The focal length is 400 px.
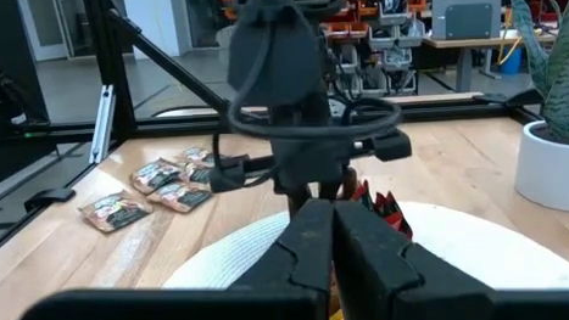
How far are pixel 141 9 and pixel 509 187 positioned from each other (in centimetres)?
483.3

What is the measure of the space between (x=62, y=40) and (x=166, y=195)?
462.1 centimetres

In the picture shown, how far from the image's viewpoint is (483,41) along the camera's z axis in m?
1.900

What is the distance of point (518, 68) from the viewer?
3368mm

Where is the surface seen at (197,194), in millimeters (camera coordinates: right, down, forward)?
(-112, 44, 520)

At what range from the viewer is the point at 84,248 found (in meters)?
0.430

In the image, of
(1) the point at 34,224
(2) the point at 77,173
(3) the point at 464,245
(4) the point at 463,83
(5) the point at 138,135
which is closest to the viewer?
(3) the point at 464,245

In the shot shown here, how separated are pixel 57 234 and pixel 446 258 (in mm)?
421

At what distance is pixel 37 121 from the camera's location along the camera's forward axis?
72.8 centimetres

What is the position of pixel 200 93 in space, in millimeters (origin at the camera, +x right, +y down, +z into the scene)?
(-149, -119, 701)

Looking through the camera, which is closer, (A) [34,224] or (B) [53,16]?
(A) [34,224]

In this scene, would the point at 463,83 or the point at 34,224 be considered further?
the point at 463,83

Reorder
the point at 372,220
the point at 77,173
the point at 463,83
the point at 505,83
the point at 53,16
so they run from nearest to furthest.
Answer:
1. the point at 372,220
2. the point at 77,173
3. the point at 463,83
4. the point at 505,83
5. the point at 53,16

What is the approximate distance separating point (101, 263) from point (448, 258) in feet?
1.109

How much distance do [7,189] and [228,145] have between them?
2584mm

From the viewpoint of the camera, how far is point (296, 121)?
305mm

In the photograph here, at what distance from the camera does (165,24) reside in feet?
14.976

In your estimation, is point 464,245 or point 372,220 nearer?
point 372,220

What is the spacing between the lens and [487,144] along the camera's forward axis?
0.600 meters

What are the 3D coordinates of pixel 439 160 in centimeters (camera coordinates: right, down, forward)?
(22.1, 0.0, 56.4)

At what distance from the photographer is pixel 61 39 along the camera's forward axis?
4.305 meters

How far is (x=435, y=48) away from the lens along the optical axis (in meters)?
2.075

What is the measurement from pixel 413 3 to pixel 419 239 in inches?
77.49
